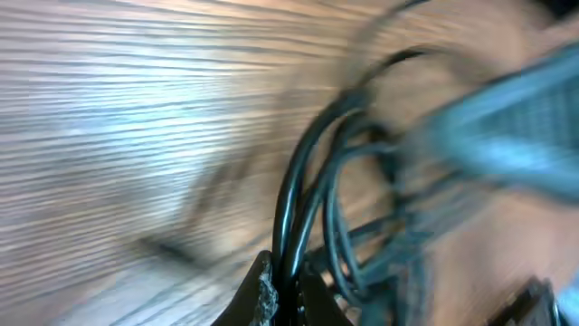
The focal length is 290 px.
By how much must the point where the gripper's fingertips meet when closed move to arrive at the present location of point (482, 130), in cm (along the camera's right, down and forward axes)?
(7.3, -4.6, 1.4)

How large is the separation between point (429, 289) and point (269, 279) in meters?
0.284

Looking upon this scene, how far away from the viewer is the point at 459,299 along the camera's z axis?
326mm

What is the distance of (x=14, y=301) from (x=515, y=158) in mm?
224

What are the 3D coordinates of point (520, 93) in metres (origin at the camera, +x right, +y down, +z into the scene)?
(0.085, -0.026, 0.107)

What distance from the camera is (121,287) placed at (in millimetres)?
161

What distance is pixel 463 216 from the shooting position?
1.107 ft

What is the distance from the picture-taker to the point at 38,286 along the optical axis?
143mm

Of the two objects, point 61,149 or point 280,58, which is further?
point 280,58

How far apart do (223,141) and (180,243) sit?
69 mm

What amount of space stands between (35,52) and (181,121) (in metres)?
0.076

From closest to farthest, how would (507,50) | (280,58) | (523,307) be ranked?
(280,58) → (523,307) → (507,50)

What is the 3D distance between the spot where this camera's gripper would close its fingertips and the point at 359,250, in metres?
0.163

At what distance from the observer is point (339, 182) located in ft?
0.795

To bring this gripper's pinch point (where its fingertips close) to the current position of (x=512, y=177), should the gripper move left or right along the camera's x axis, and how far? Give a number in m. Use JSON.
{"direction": "right", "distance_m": 0.082}

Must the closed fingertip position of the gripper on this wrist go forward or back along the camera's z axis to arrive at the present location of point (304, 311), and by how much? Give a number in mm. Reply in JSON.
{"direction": "back", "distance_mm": 34}

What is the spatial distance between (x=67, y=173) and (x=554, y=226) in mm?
634

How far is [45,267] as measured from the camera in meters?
0.145

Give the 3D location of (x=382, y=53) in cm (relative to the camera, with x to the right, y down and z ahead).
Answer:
(8.7, -10.4, 27.9)

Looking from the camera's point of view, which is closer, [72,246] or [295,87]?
[72,246]

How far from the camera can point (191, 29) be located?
0.615 ft

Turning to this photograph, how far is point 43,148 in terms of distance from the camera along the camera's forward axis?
0.481 ft

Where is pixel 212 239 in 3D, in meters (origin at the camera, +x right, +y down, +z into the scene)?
(-0.050, 0.049, 0.188)

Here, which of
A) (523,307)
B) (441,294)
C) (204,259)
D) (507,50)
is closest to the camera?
(204,259)

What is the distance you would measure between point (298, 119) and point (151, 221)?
0.403ft

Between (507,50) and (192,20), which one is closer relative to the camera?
(192,20)

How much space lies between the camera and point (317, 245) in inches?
8.83
